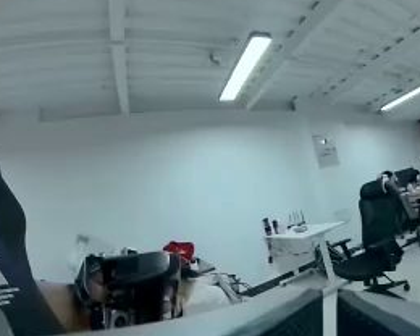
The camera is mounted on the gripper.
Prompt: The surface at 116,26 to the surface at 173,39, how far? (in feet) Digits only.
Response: 2.1

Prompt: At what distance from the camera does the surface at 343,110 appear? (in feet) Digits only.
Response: 14.5

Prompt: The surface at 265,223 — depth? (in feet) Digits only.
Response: 11.7

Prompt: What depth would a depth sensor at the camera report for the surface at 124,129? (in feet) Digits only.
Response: 12.2

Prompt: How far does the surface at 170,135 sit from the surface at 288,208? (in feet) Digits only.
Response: 7.0

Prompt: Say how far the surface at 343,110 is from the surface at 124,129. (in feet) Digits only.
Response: 13.0

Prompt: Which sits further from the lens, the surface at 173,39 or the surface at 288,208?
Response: surface at 288,208

